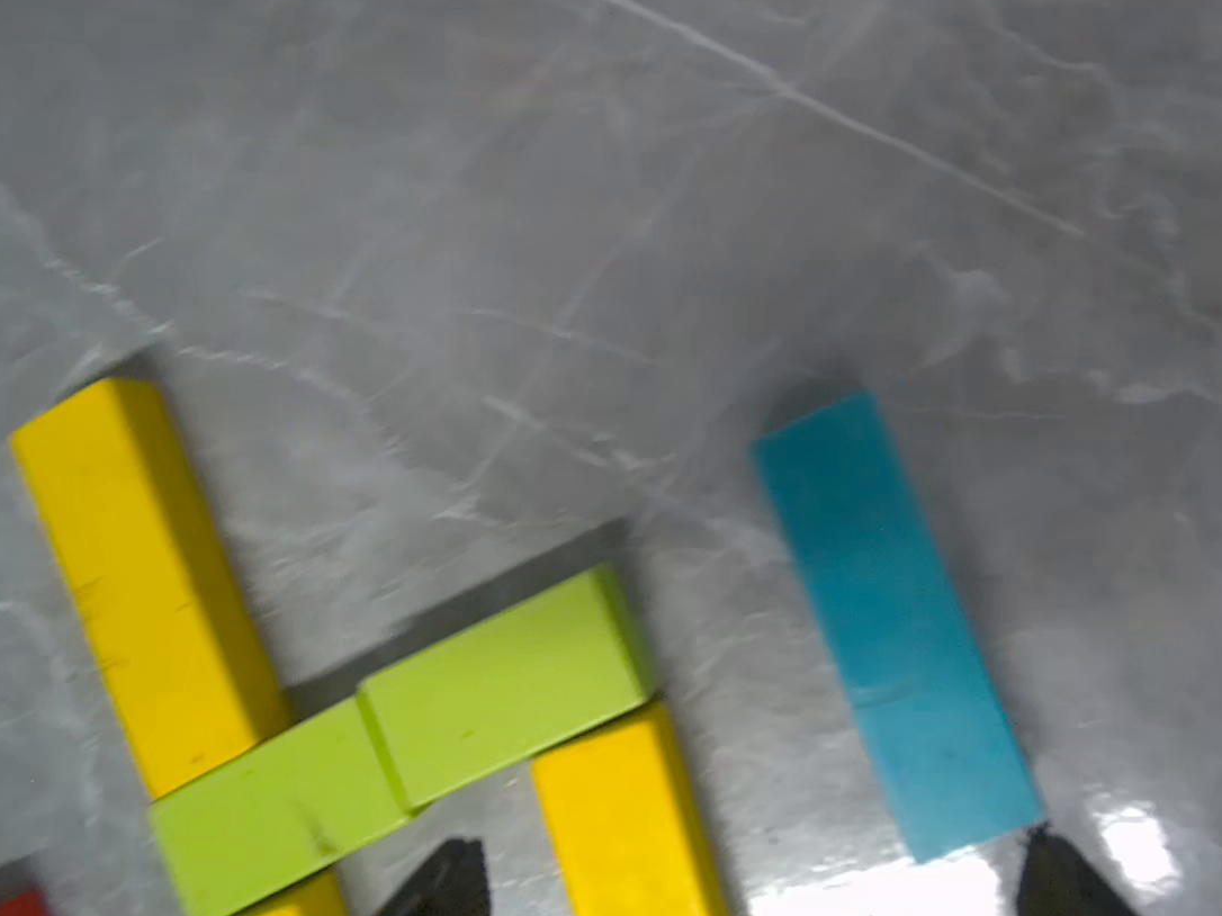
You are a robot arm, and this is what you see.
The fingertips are 8.1 cm off the tabletop.
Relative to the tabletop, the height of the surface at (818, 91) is 0.0 cm.
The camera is 17.6 cm above the tabletop.
